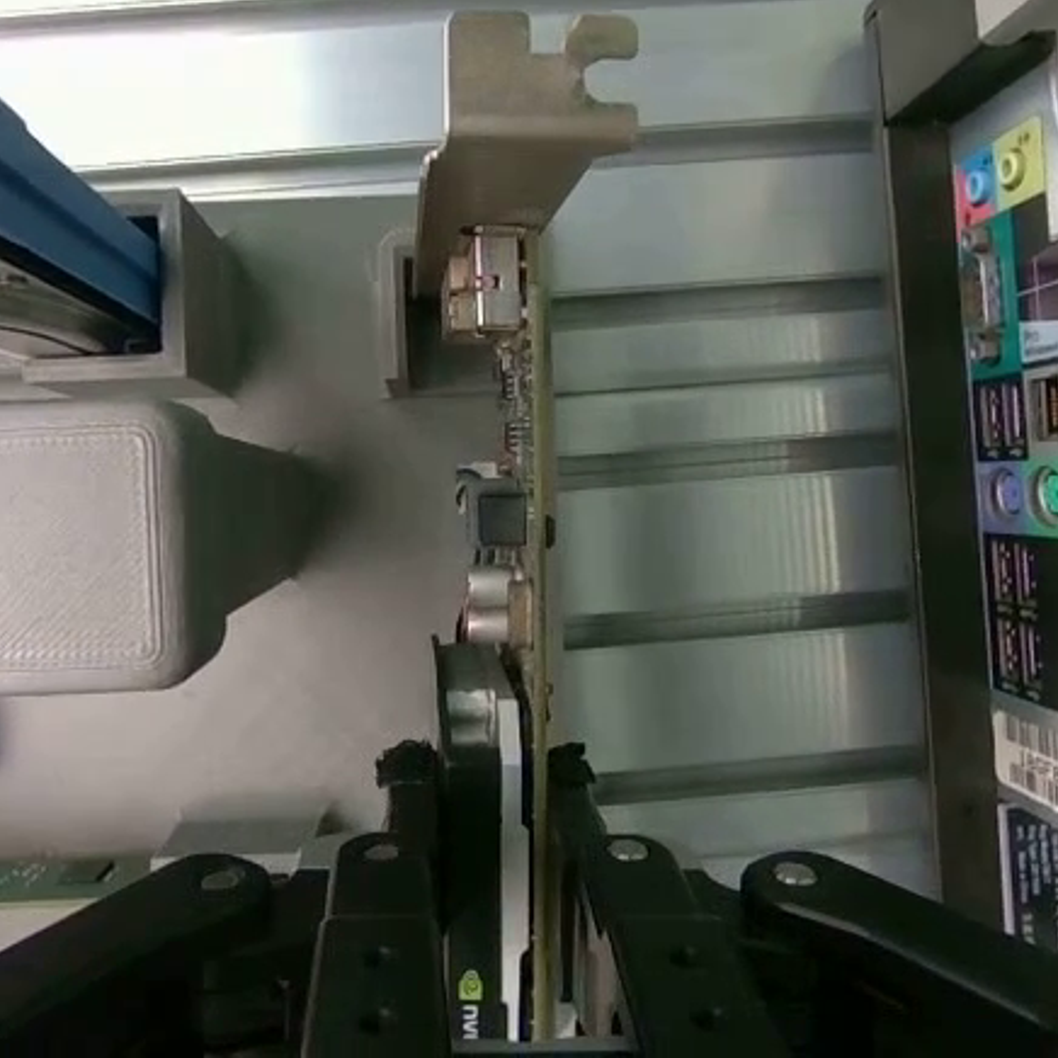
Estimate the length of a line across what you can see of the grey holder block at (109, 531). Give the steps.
Actual size ≈ 2.7 cm
Edges: (103, 402), (118, 688)
Size in pixels = √((118 − 103)² + (688 − 402)²) = 286 px
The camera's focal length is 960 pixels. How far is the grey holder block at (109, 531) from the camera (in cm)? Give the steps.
Distance from the camera = focal length × actual size ÷ size in pixels = 960 × 2.7 ÷ 286 = 9.1 cm
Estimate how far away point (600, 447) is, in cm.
23.9
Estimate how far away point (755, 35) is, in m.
0.24
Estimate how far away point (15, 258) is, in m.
0.14
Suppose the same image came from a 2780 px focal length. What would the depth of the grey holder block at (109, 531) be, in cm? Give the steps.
Distance from the camera = focal length × actual size ÷ size in pixels = 2780 × 2.7 ÷ 286 = 26.2 cm
